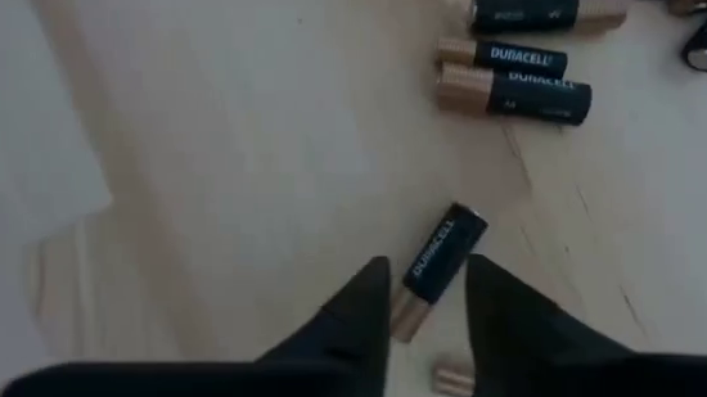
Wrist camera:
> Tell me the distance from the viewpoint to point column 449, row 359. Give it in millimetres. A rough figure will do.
Its depth is about 141 millimetres.
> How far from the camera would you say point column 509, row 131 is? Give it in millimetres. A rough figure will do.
Depth: 141 millimetres.
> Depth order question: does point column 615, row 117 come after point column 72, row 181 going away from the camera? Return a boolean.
false
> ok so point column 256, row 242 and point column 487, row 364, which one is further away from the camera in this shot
It's point column 256, row 242.
